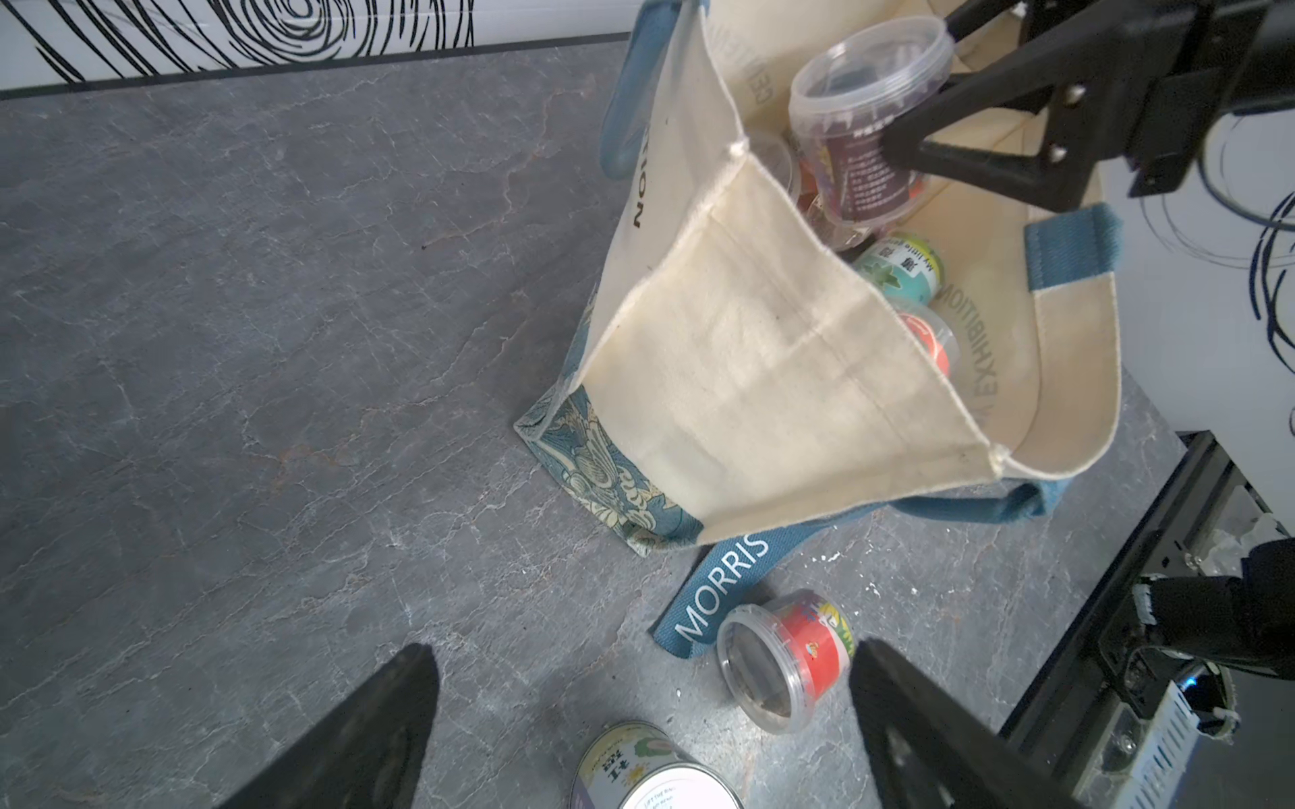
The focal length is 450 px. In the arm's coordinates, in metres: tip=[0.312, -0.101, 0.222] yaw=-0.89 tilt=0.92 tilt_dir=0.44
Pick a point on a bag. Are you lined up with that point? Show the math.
Bag: at (749, 402)
Spot straight below the gripper: (542, 635)
Offset right in the image: about 0.053 m
Offset up in the image: about 0.079 m
Image right, in the arm's axes = (cos(yaw), sin(yaw)) = (cos(-0.89), sin(-0.89)) = (0.629, -0.777)
Image up, in the arm's axes = (-sin(yaw), cos(yaw)) = (0.777, 0.629)
Move = offset right * image right + offset up * image up = 0.053 * (0.629, -0.777) + 0.079 * (0.777, 0.629) = (0.095, 0.009) m
New position = tip + move = (0.312, -0.101) + (0.095, 0.009) = (0.407, -0.092) m
Length of the move = sqrt(0.095^2 + 0.009^2) = 0.095 m
Lined up (within 0.02 m)? 0.095 >= 0.02, so no
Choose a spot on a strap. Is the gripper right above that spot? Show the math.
Strap: at (739, 560)
Spot straight below the gripper: (542, 635)
Offset right in the image: about 0.135 m
Offset up in the image: about 0.045 m
Image right, in the arm's axes = (cos(yaw), sin(yaw)) = (cos(-0.89), sin(-0.89)) = (0.629, -0.777)
Image up, in the arm's axes = (-sin(yaw), cos(yaw)) = (0.777, 0.629)
Move = offset right * image right + offset up * image up = 0.135 * (0.629, -0.777) + 0.045 * (0.777, 0.629) = (0.120, -0.077) m
New position = tip + move = (0.312, -0.101) + (0.120, -0.077) = (0.432, -0.178) m
Length of the move = sqrt(0.120^2 + (-0.077)^2) = 0.143 m
Lined up (within 0.02 m)? 0.143 >= 0.02, so no
